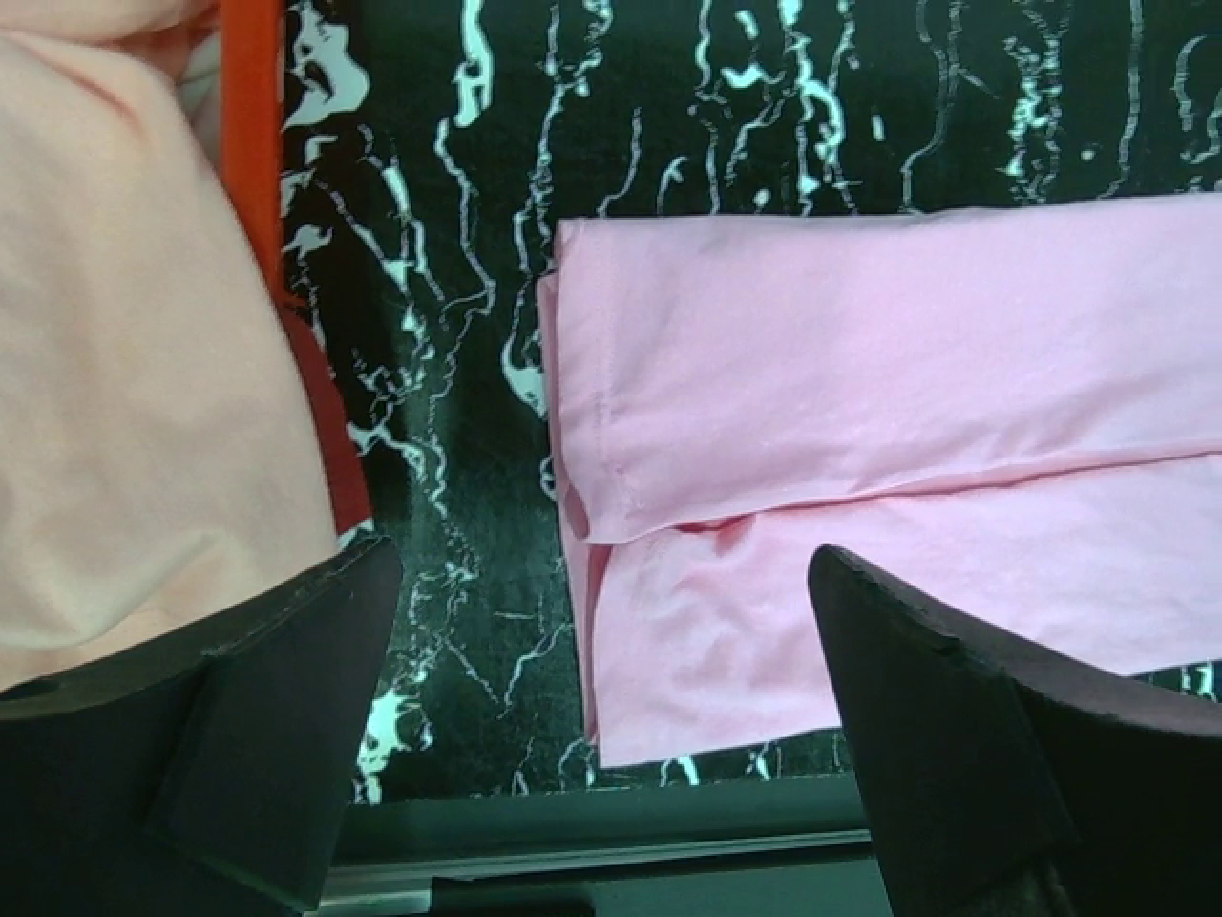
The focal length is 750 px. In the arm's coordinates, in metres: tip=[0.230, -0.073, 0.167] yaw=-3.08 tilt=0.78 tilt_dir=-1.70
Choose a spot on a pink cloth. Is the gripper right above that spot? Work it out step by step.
Pink cloth: at (969, 400)
Spot straight below the gripper: (537, 473)
Gap right in the picture ≈ 0.192 m
Gap up in the picture ≈ 0.032 m
Picture right, in the arm's axes = (cos(yaw), sin(yaw)) = (cos(-3.08), sin(-3.08)) = (-0.998, -0.062)
Picture up, in the arm's axes = (-sin(yaw), cos(yaw)) = (0.062, -0.998)
Move = gap right · picture right + gap up · picture up = 0.192 · (-0.998, -0.062) + 0.032 · (0.062, -0.998) = (-0.190, -0.044) m
New position = tip + move = (0.230, -0.073) + (-0.190, -0.044) = (0.040, -0.117) m
Length of the move = √((-0.190)² + (-0.044)²) = 0.195 m
Lined up (within 0.02 m)? 0.195 ≥ 0.02, so no
